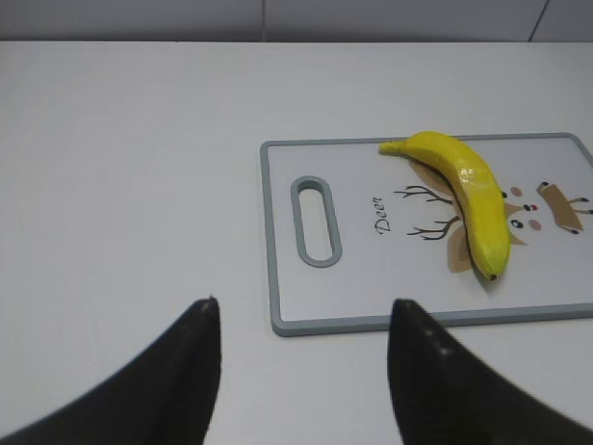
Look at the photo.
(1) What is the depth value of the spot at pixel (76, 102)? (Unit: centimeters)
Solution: 56.6 cm
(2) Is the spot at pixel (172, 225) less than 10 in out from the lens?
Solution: nope
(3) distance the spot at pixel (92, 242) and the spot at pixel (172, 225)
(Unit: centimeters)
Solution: 7.1 cm
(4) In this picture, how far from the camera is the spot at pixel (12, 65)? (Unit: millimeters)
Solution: 613 mm
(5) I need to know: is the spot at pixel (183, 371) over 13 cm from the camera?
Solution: nope
